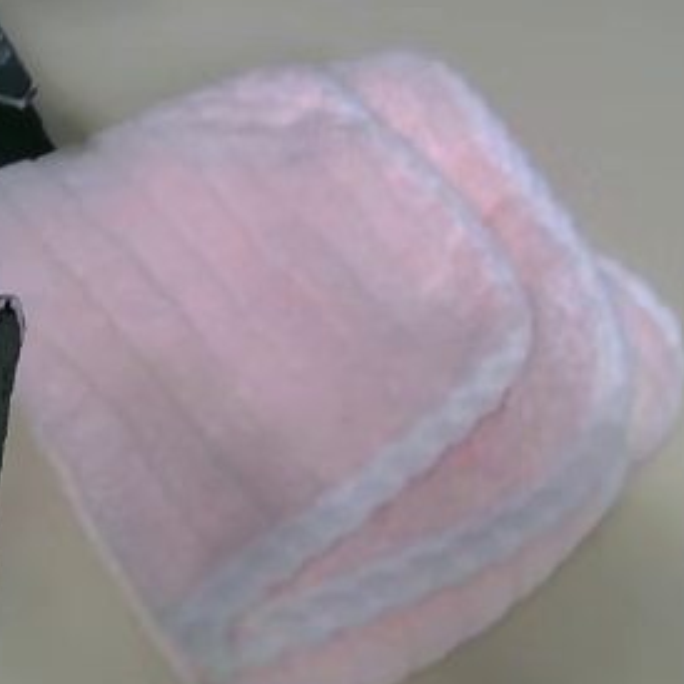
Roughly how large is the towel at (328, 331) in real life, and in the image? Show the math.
Physical size ~ 13.8 cm
Opposite edges: (196, 96), (492, 623)
Size in pixels = sqrt((492 - 196)**2 + (623 - 96)**2) = 604 px
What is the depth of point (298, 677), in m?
0.181
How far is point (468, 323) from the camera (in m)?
0.211
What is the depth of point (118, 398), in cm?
20.0
